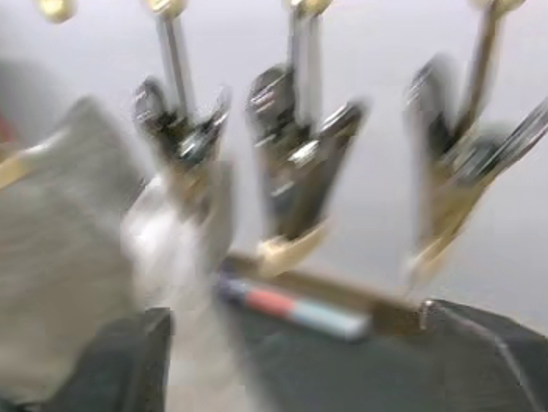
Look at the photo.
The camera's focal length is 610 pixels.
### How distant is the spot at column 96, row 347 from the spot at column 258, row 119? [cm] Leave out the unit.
13.1

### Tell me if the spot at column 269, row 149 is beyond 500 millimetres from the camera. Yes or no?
No.

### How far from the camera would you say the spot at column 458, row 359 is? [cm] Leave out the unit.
9.0

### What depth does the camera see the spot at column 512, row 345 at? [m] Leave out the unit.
0.077

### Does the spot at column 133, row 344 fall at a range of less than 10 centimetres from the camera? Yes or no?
Yes.

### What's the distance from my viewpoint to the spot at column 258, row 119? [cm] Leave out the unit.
20.2

